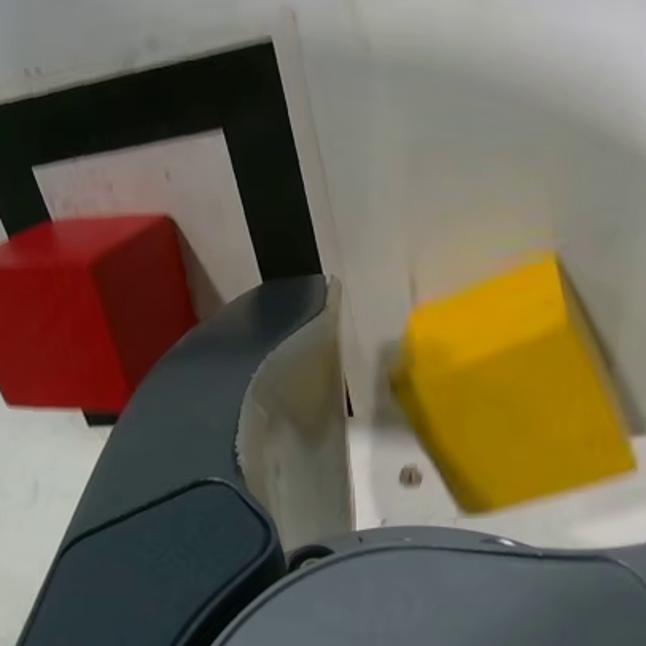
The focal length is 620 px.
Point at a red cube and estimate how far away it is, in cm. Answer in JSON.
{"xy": [73, 311], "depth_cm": 14.6}
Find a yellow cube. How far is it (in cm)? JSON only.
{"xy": [517, 382], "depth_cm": 13.5}
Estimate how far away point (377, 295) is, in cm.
16.9
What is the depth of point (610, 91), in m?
0.134
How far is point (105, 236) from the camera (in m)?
0.158
